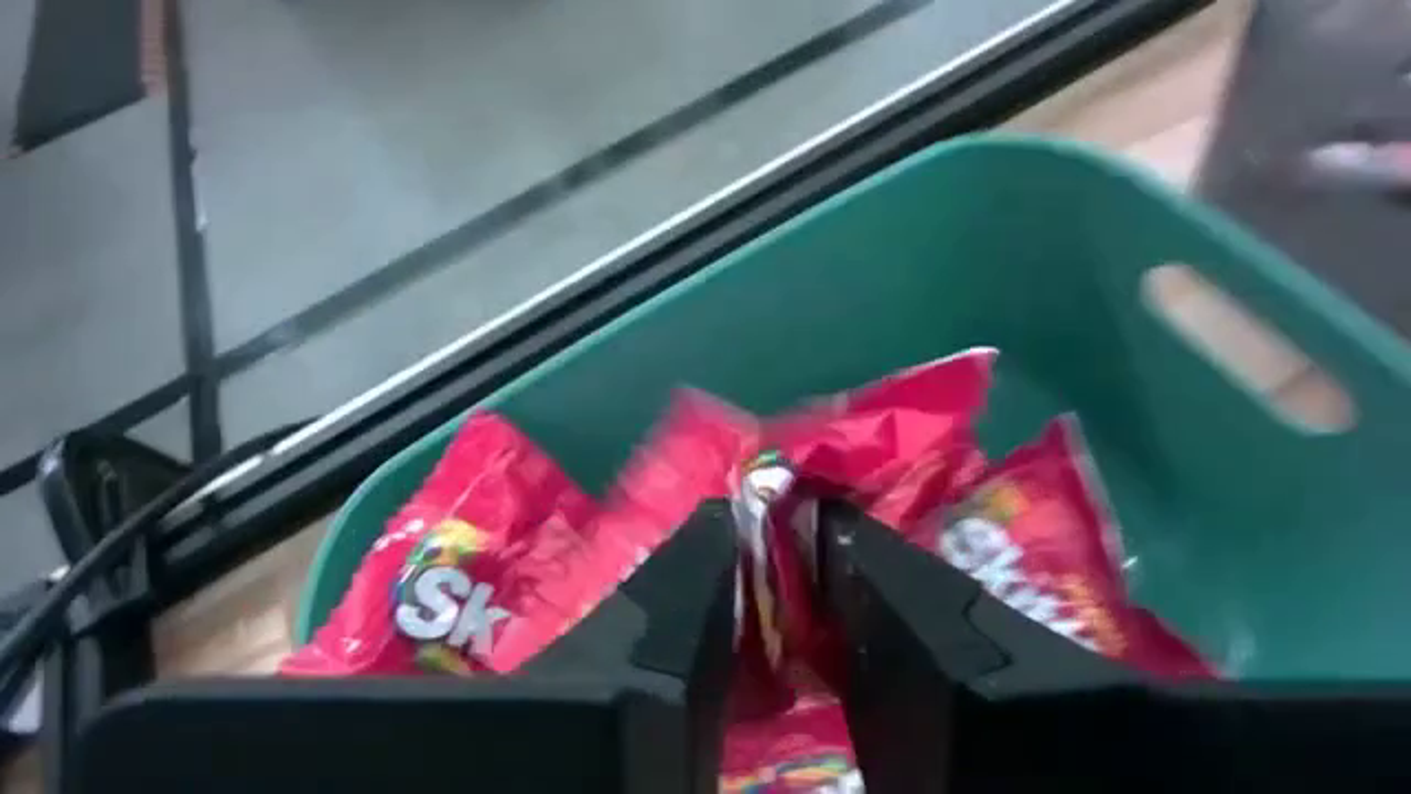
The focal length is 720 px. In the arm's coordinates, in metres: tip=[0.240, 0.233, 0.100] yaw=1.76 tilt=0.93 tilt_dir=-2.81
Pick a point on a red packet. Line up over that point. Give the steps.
Red packet: at (759, 490)
Where the gripper would land: (777, 528)
Offset right in the image: about -0.001 m
Offset up in the image: about 0.000 m
Image right, in the arm's axes = (cos(yaw), sin(yaw)) = (cos(1.76), sin(1.76)) = (-0.188, 0.982)
Image up, in the arm's axes = (-sin(yaw), cos(yaw)) = (-0.982, -0.188)
Move = offset right * image right + offset up * image up = -0.001 * (-0.188, 0.982) + 0.000 * (-0.982, -0.188) = (0.000, -0.001) m
Goal = tip + move = (0.240, 0.233) + (0.000, -0.001) = (0.240, 0.232) m
Length of the move = sqrt(0.000^2 + (-0.001)^2) = 0.001 m
Lined up to begin with (within 0.02 m)? 0.001 < 0.02, so yes
